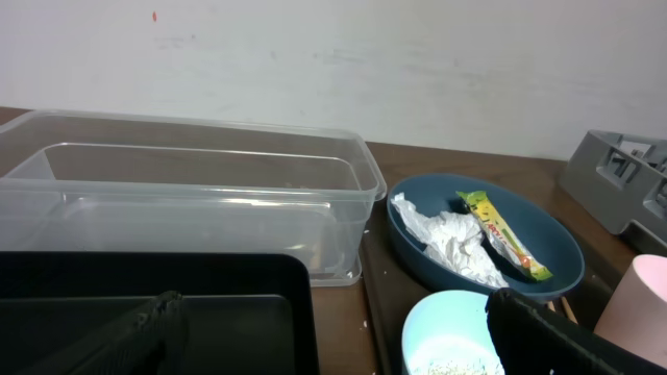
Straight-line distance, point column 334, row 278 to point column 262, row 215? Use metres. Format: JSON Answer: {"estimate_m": 0.101}
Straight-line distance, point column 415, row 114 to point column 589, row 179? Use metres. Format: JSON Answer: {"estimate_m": 0.294}
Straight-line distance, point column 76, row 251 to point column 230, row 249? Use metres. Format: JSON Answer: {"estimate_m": 0.111}
